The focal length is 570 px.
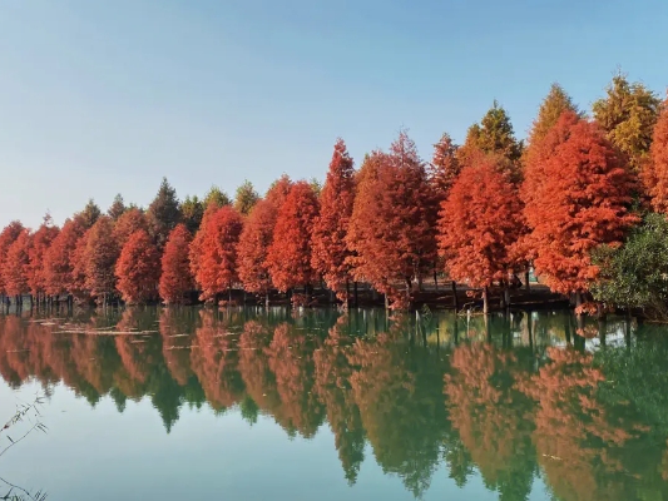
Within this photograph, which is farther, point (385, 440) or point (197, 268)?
point (197, 268)

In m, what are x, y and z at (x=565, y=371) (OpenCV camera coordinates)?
(7.94, 4.14, 19.53)

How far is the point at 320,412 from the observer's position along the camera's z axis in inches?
602

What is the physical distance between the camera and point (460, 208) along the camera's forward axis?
124ft

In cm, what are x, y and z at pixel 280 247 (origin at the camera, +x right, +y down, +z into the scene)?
(-493, -29, 5164)

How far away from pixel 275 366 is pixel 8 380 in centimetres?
1025

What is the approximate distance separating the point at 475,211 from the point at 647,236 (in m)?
11.0

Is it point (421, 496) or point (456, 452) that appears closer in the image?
point (421, 496)

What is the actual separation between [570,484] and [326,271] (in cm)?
3976

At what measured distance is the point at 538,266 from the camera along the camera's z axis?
32.1 m

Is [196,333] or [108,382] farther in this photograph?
[196,333]

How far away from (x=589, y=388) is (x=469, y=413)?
491 cm

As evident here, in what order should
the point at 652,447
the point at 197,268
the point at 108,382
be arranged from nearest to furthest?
the point at 652,447 < the point at 108,382 < the point at 197,268

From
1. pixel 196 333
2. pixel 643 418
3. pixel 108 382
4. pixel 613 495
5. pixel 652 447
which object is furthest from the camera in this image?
pixel 196 333

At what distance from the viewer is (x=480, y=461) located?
1110 cm

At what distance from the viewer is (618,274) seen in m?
28.6

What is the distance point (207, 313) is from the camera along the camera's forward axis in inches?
2158

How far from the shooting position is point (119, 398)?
59.6 feet

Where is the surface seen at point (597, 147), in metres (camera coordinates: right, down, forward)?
(13.82, -5.43, 29.99)

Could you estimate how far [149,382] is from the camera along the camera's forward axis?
20.4 m

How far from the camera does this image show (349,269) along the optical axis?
155 feet

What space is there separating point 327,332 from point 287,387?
49.3 ft

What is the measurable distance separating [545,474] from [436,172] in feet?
143
